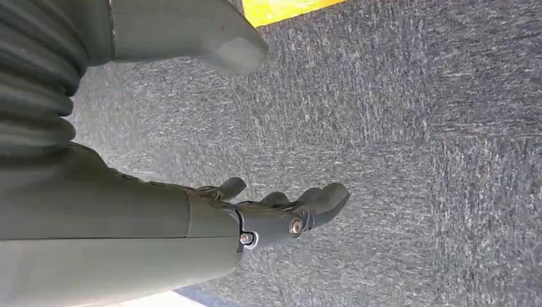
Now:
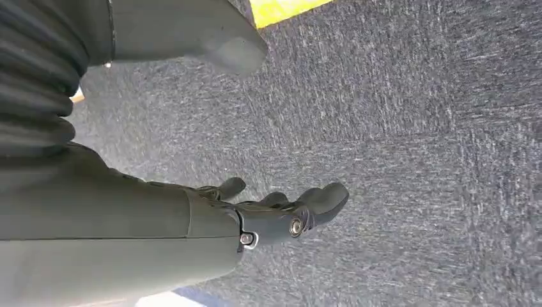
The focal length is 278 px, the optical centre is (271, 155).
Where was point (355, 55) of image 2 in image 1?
[341, 62]
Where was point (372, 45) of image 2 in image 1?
[357, 54]
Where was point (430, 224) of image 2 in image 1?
[402, 227]
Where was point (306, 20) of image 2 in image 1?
[296, 24]
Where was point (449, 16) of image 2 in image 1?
[429, 33]
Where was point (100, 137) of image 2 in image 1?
[85, 123]
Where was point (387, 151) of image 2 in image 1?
[365, 156]
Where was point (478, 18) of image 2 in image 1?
[455, 38]
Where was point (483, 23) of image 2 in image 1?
[459, 43]
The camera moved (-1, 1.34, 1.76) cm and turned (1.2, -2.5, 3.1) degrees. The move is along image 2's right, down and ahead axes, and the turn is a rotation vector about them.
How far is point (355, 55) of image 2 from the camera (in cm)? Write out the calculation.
Match in image 1: (341, 62)
Lens distortion: small
With the camera's turn undone = (341, 62) rotated by (-1.2, 2.5, -3.1) degrees = (348, 63)
Parallax in y = 63 − 55 = 8 px, too small to triangulate
Depth by eye ≈ 56.4 cm
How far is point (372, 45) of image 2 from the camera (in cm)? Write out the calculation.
Match in image 1: (357, 54)
Lens distortion: small
With the camera's turn undone = (357, 54) rotated by (-1.2, 2.5, -3.1) degrees = (364, 54)
Parallax in y = 54 − 45 = 9 px, too small to triangulate
Depth by eye ≈ 53.9 cm
